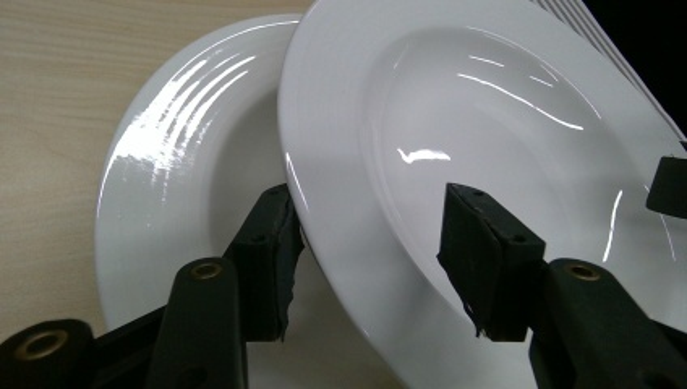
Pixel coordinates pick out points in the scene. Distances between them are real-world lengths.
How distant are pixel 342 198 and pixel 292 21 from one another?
11.2 centimetres

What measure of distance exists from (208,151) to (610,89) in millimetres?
208

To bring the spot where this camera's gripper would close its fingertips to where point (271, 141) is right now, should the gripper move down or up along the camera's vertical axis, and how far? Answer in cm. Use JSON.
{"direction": "up", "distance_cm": 3.0}

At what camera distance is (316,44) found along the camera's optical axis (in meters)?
0.115

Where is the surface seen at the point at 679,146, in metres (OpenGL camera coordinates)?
(0.177, 0.025, -0.184)

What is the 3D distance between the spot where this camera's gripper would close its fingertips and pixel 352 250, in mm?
25

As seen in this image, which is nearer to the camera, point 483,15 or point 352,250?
point 352,250

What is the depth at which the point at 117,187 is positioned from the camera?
0.338 feet

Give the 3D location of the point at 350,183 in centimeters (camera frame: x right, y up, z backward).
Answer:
(0.2, 0.3, -9.6)

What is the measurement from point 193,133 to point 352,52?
0.204 ft

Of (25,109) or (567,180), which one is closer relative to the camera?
(25,109)

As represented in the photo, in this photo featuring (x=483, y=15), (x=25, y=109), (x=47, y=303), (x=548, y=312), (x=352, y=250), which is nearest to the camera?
(x=548, y=312)

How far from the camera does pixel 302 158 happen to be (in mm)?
93

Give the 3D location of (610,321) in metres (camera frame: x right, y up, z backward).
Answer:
(0.043, -0.020, -0.056)

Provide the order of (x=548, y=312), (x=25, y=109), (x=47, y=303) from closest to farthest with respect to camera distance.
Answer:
(x=548, y=312) < (x=47, y=303) < (x=25, y=109)

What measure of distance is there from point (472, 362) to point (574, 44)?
0.187m

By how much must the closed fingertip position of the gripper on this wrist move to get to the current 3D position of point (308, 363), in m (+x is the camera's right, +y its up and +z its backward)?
(-0.023, -0.056, -0.019)

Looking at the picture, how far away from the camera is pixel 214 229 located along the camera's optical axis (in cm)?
11.9

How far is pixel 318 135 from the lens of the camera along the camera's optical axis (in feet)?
0.320

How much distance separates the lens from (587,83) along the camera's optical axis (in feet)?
0.615

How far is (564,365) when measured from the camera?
6.1 cm

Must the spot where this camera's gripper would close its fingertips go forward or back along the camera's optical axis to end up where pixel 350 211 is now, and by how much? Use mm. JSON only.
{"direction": "back", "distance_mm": 20}

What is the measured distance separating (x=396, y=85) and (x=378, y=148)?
36 millimetres

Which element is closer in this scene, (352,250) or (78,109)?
(352,250)

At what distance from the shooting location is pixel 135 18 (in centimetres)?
18.2

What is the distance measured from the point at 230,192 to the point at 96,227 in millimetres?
46

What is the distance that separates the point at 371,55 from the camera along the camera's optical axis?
5.06 inches
